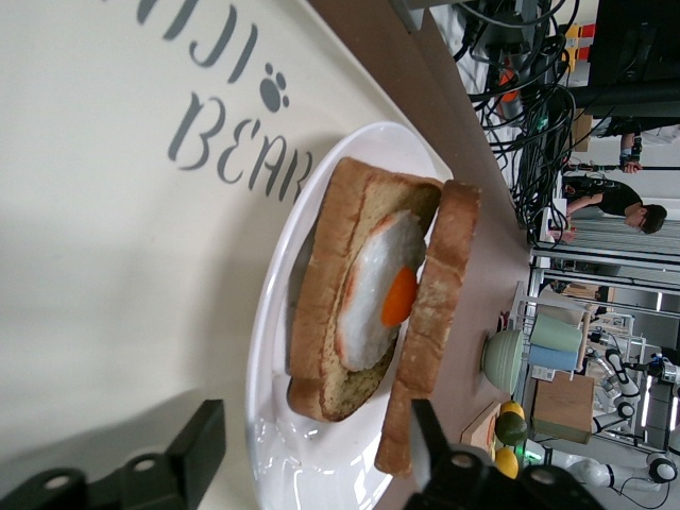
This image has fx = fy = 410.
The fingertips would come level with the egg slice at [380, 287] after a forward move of 4.3 centimetres.
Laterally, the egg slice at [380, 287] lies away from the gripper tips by 2.9 centimetres right.
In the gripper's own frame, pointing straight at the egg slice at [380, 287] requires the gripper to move up.
